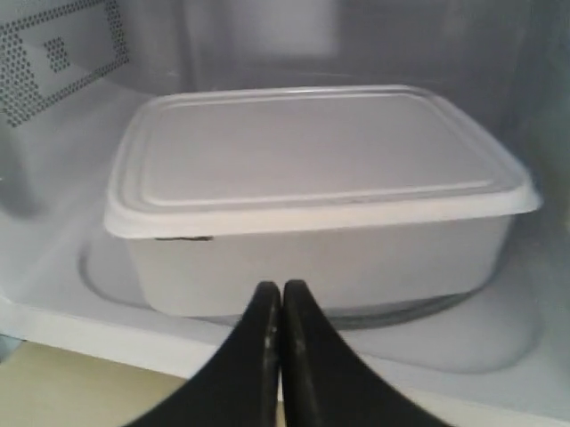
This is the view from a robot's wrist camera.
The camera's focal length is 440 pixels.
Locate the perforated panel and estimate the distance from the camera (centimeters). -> [52, 52], 28.3 cm
